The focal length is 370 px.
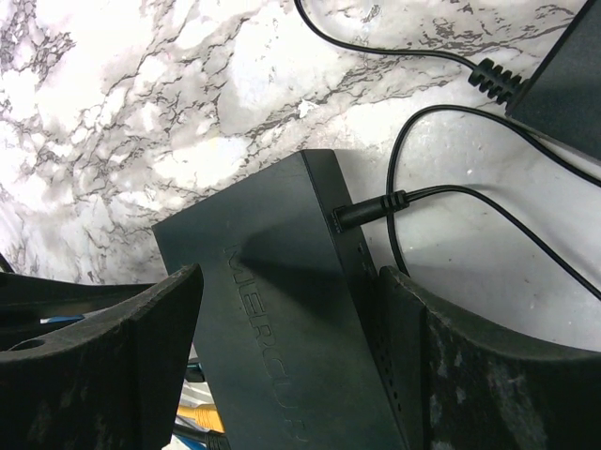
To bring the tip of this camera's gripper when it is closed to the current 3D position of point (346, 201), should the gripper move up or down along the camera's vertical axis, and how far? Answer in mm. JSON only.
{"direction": "up", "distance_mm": 30}

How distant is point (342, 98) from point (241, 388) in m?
0.141

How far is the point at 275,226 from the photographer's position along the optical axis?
0.147m

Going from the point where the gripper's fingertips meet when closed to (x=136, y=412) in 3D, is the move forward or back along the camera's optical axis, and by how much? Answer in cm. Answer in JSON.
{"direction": "back", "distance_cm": 5.7}

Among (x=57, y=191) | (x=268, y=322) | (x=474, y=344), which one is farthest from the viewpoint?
(x=57, y=191)

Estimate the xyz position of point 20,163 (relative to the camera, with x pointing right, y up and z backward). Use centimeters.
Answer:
(-25.4, 5.8, -32.6)

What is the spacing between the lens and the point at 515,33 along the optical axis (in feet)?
0.369

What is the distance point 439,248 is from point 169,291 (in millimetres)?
96

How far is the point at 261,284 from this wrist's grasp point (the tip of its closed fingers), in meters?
0.015

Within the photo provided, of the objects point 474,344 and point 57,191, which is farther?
point 57,191

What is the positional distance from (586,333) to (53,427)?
0.145 metres

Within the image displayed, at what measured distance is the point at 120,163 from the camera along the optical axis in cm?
24.0

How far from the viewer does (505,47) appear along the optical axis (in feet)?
0.376

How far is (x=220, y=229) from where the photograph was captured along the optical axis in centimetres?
16.4

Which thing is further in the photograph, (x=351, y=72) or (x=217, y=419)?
(x=217, y=419)

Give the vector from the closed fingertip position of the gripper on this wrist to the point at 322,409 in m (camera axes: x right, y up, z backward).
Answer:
(0.014, -0.056, -0.003)

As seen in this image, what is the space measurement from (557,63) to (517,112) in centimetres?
1.3

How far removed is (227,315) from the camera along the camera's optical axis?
17.3 centimetres

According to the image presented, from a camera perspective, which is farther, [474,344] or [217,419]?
[217,419]

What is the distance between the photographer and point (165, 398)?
0.363 ft

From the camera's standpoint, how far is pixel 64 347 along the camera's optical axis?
7.1cm

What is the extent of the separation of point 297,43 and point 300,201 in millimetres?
69

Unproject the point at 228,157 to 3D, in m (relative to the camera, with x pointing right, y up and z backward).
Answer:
(-0.038, 0.036, -0.187)

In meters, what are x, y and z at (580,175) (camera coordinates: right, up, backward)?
(0.083, 0.015, -0.108)

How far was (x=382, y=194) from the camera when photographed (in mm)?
146

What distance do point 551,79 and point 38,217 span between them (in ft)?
1.251

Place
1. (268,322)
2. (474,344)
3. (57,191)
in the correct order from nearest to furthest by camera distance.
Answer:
(474,344)
(268,322)
(57,191)
